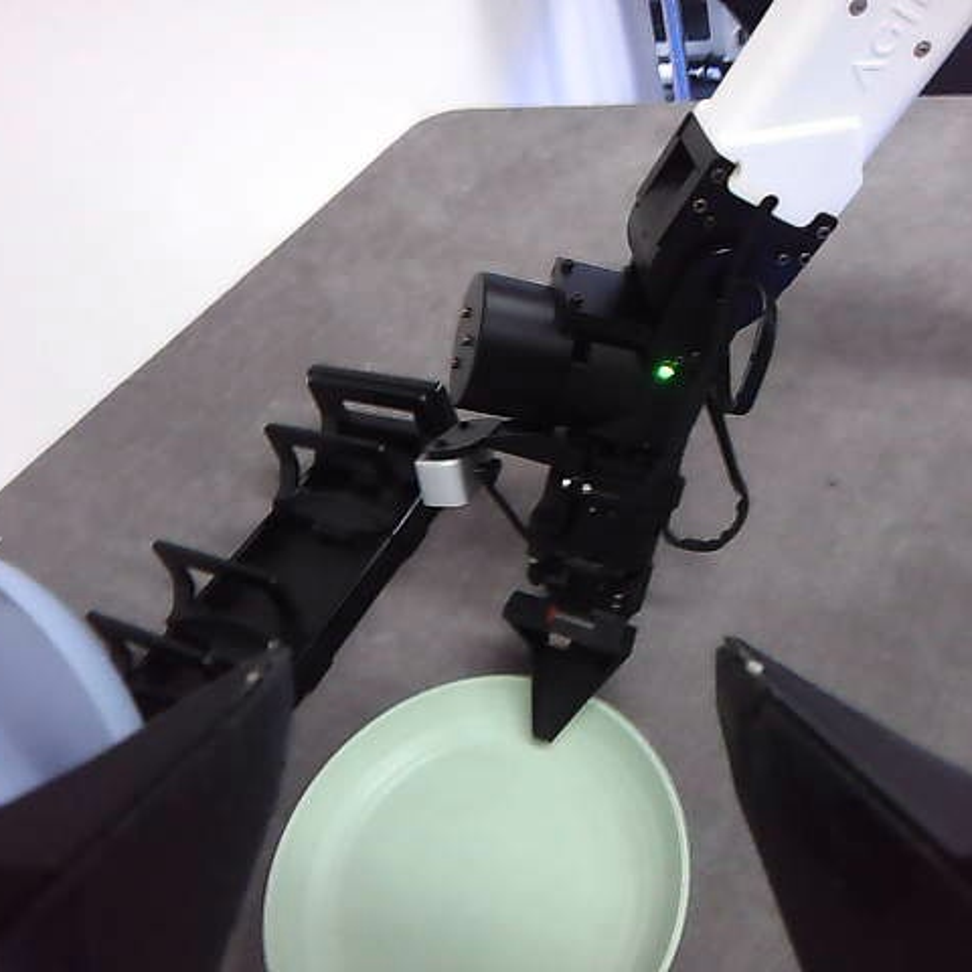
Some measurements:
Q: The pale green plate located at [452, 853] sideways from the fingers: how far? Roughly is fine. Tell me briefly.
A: 26 millimetres to the left or so.
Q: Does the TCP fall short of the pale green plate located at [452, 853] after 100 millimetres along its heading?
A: Yes.
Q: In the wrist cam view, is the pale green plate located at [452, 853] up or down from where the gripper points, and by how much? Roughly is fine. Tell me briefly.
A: Approximately 254 millimetres down.
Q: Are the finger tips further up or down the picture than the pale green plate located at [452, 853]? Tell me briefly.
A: In the picture, the finger tips appear further up.
